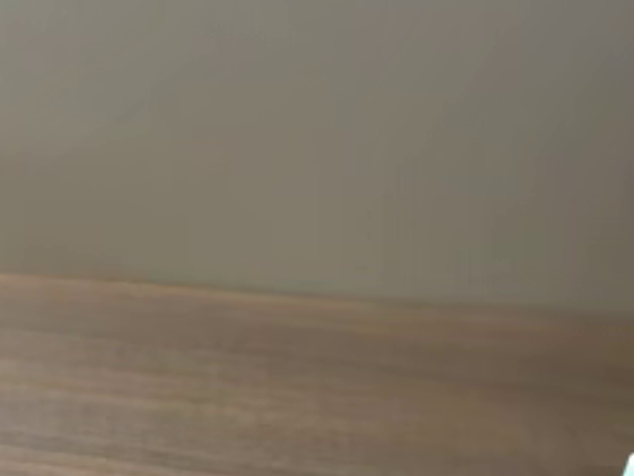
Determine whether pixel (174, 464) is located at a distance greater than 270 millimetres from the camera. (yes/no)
Yes.

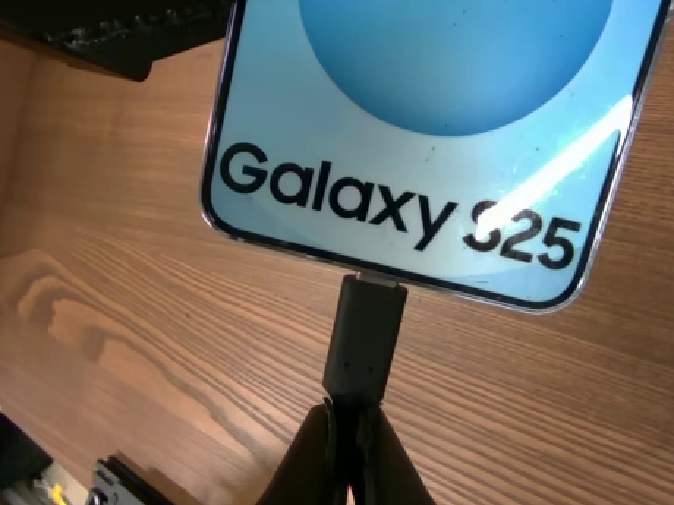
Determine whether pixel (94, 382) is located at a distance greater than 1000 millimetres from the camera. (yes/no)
No.

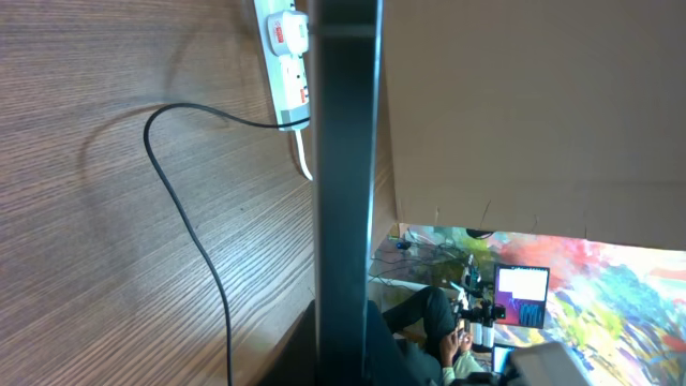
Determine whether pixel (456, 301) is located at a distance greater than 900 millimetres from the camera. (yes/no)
Yes.

